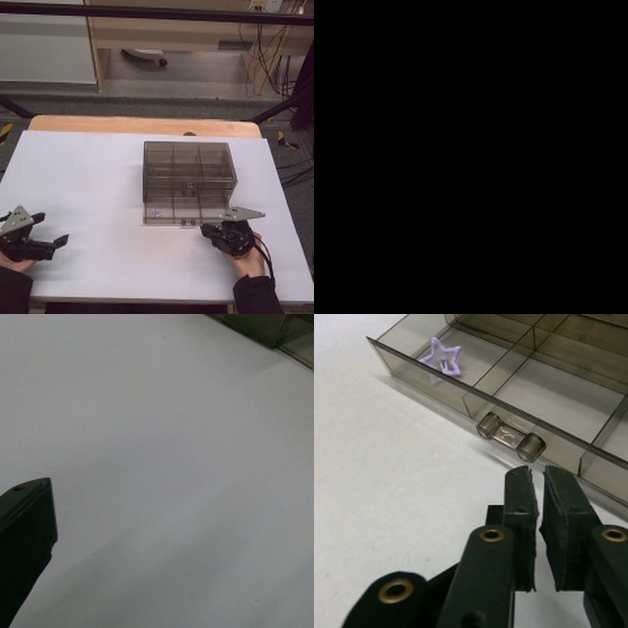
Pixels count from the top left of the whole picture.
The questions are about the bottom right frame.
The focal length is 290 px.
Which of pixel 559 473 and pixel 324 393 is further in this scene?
pixel 324 393

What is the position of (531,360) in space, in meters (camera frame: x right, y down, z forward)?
(0.040, -0.072, 0.181)

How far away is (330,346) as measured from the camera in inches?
9.82

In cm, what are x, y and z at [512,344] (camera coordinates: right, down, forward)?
(2.8, -8.5, 18.9)

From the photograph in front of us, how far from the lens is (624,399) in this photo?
0.13 m

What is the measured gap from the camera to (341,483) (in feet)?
0.55

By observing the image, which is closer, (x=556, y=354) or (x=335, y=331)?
(x=556, y=354)

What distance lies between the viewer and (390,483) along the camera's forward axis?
0.520ft

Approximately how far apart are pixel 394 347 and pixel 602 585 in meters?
0.20

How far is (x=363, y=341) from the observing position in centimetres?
24.2

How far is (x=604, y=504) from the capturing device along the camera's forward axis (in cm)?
12.2

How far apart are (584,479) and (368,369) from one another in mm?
175

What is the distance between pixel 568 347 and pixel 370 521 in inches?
5.60

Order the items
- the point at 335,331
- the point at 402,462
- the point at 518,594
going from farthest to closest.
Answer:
the point at 335,331 > the point at 402,462 > the point at 518,594

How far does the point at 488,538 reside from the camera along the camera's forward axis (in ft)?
0.23

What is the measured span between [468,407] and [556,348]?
0.07 meters

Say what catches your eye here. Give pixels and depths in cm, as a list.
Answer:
- small purple star (441,357): 20.2 cm

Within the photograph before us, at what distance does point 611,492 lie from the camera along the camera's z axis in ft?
0.40
